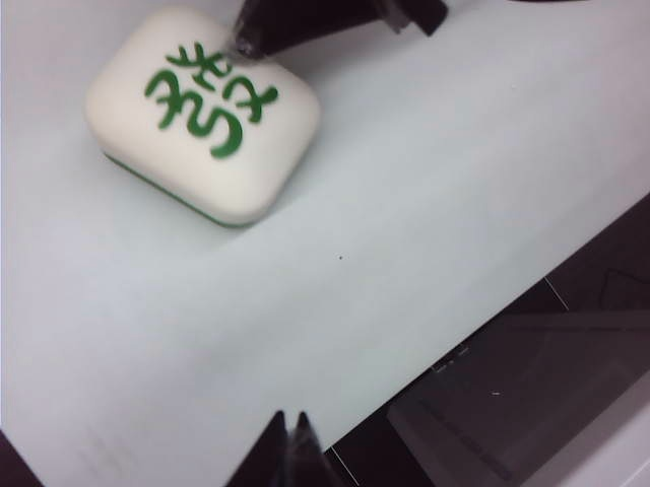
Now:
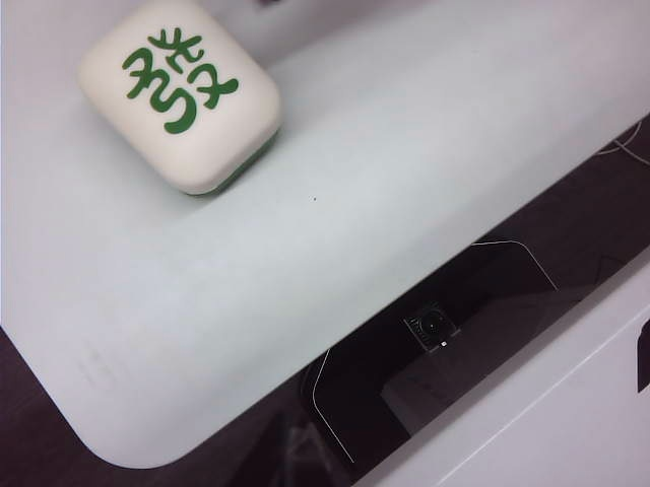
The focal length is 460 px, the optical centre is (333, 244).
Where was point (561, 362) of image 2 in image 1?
[628, 460]
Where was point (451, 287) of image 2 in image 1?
hidden
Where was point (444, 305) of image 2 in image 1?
hidden
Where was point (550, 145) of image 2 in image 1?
[595, 192]
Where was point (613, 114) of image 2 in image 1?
out of view
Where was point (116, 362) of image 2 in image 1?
[122, 451]
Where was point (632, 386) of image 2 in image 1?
out of view
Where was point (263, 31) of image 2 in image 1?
hidden
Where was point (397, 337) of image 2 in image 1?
hidden
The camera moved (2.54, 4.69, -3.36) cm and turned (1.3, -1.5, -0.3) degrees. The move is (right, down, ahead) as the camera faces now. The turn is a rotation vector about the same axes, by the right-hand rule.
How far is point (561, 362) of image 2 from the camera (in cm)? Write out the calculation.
Match in image 1: (628, 460)
Lens distortion: small
Corrected for the turn = (628, 460) rotated by (-1.3, 1.5, 0.3) degrees = (648, 478)
Disparity in y = 478 - 362 = 116 px
Pixels from centre = 478 - 244 = 234 px
Depth = (focal length · move down - pixels from centre · move ahead) / disparity = (460 · 4.69 - 234 · (-3.36)) / 116 = (2157.4 - (-786.24)) / 116 = 2943.64 / 116 = 25.4 cm
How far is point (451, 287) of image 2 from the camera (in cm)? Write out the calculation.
Match in image 1: hidden, so can't triangulate
Estimated depth ≈ 89.8 cm
